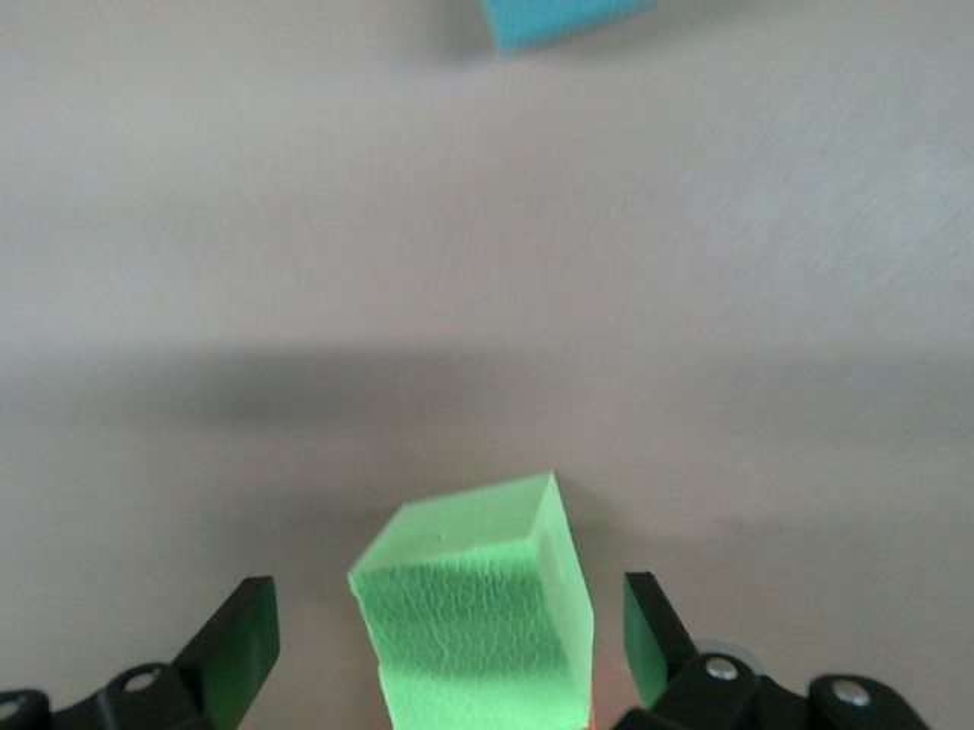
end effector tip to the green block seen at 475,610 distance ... 12 mm
